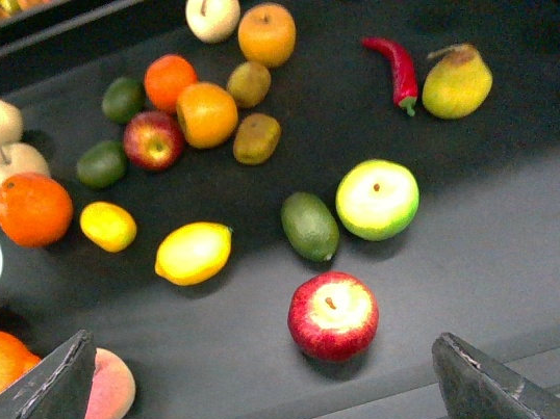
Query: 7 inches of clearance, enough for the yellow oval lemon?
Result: Yes.
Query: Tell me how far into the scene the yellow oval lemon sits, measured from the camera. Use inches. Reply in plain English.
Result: The depth is 17.7 inches.
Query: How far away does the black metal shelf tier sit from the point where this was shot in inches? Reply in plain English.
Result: That's 17.0 inches.
